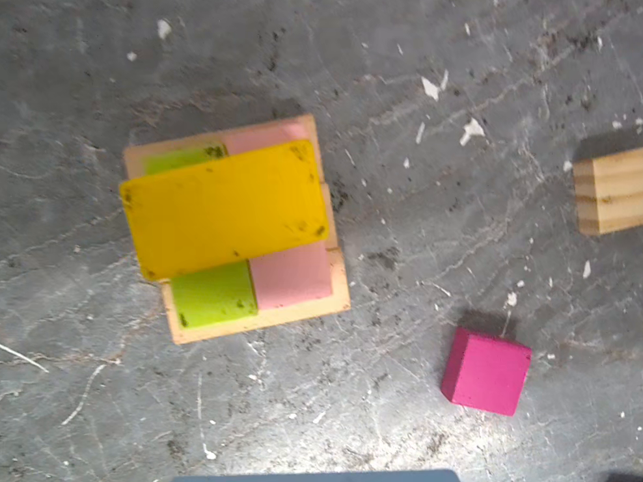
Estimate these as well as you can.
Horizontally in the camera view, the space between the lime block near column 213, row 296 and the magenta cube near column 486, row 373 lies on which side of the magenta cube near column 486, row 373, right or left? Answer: Left
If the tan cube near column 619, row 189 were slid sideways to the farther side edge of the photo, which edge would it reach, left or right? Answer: Left
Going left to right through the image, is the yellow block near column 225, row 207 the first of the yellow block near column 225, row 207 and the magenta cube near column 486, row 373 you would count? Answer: Yes
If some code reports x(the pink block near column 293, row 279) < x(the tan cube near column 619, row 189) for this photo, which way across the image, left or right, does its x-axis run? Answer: Right
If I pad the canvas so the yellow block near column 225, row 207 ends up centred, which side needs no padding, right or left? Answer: Right
